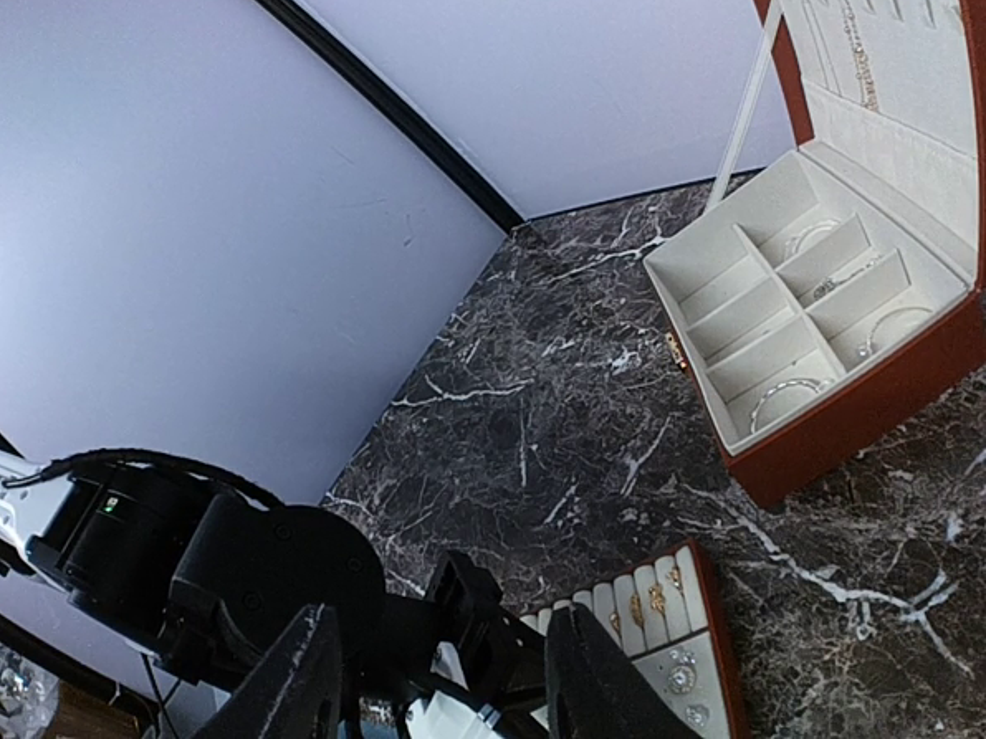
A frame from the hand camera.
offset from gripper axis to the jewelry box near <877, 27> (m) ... right by 0.24, up by 0.15
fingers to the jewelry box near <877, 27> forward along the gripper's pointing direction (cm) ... 21
